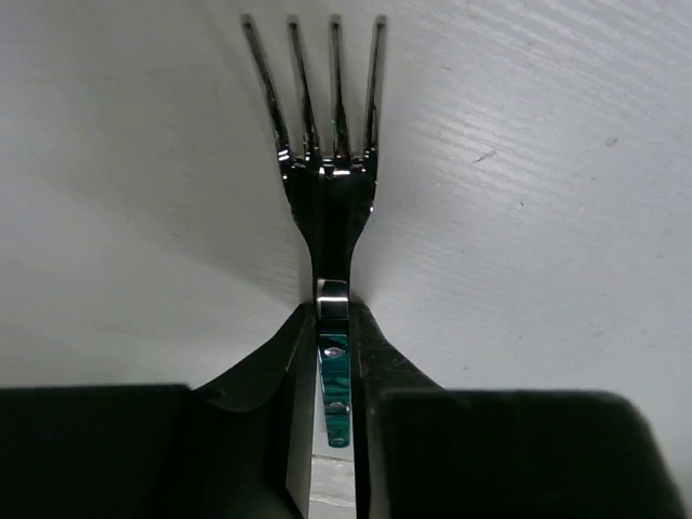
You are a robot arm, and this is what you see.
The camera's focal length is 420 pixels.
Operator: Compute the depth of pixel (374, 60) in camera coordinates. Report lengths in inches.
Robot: Estimated at 3.4 inches.
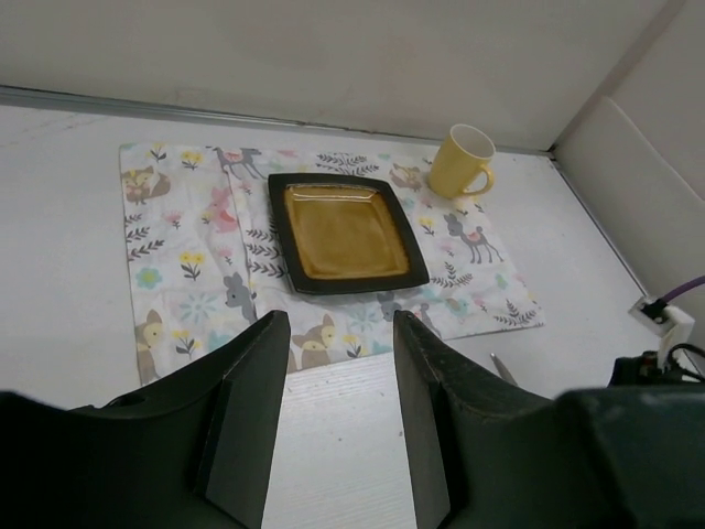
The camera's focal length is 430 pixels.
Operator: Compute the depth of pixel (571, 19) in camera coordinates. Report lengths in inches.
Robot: Estimated at 28.3 inches.
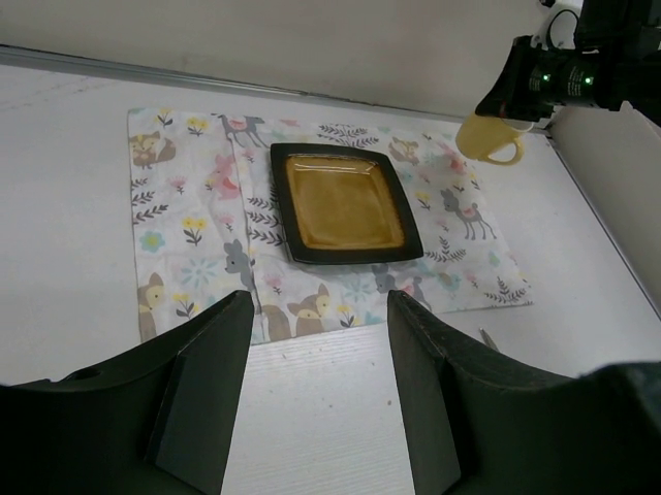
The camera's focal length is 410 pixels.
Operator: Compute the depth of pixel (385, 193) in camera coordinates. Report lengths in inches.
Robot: Estimated at 23.9 inches.
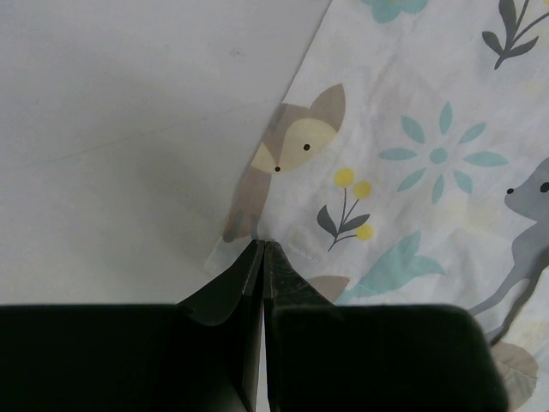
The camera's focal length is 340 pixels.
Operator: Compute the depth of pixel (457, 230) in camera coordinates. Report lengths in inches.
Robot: Estimated at 5.0 inches.
